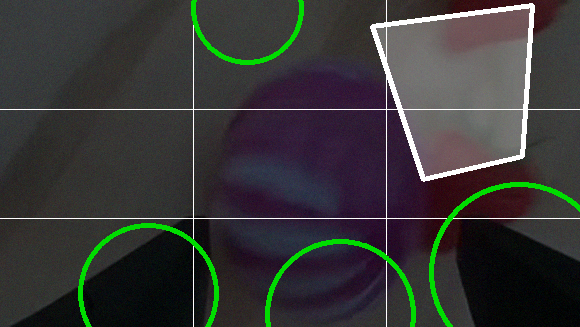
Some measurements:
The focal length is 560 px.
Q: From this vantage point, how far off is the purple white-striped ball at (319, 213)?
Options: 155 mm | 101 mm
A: 101 mm
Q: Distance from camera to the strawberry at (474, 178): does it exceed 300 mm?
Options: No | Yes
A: No
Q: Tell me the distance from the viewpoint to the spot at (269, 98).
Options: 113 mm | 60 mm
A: 113 mm
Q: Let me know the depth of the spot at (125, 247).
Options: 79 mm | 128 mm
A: 128 mm
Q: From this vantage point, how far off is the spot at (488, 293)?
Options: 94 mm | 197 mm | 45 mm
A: 94 mm
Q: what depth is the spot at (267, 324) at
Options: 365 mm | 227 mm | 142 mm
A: 142 mm
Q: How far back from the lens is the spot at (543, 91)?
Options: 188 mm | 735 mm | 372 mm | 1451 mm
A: 188 mm
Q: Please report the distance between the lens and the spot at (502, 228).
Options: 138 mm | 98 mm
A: 98 mm
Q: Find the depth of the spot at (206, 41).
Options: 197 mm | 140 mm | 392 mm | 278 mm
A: 140 mm
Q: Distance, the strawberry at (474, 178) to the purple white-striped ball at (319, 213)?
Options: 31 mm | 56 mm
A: 56 mm
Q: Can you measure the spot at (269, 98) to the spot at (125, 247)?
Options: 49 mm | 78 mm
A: 49 mm
